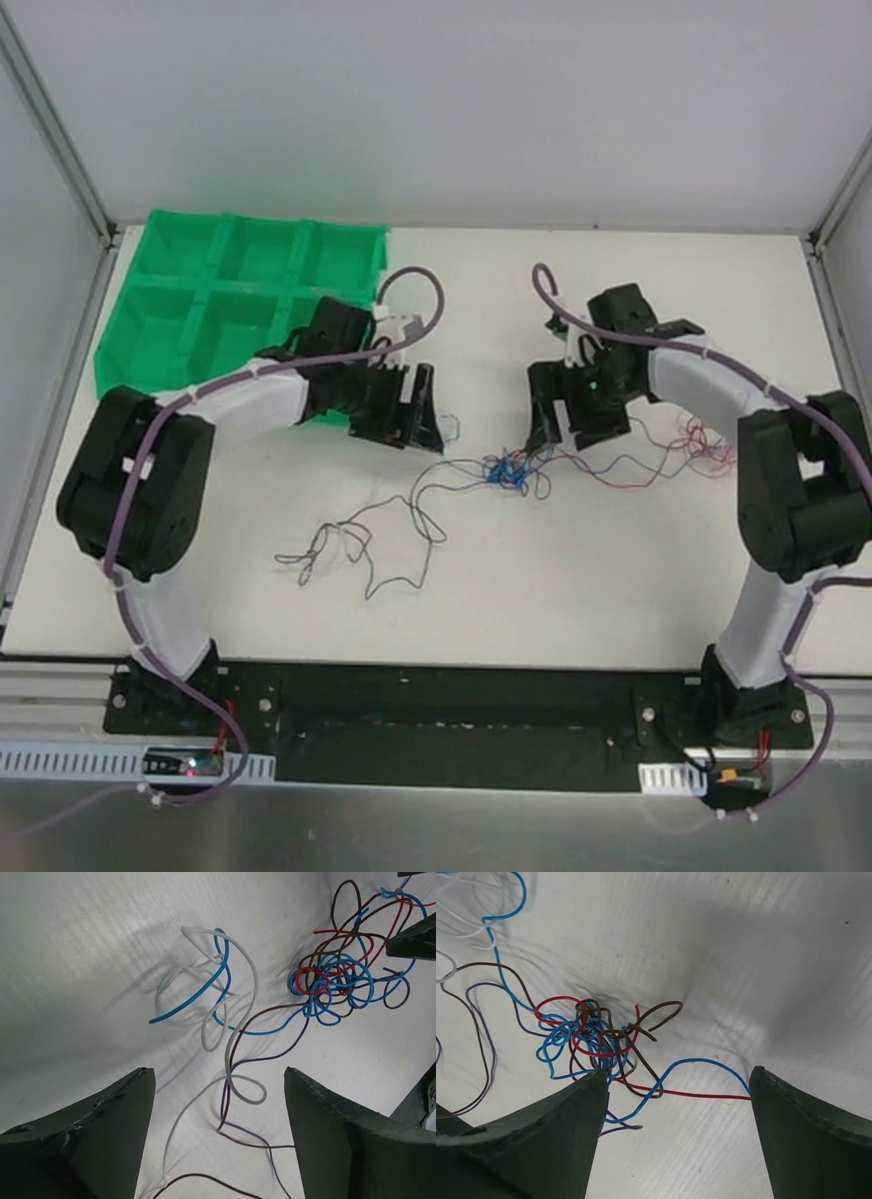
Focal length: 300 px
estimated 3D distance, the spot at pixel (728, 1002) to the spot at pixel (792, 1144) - 84 mm.
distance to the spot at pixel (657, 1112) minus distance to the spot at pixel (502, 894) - 34 mm.
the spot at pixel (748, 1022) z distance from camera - 154 mm.
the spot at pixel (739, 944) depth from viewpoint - 137 mm.
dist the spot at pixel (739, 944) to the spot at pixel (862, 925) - 51 mm.
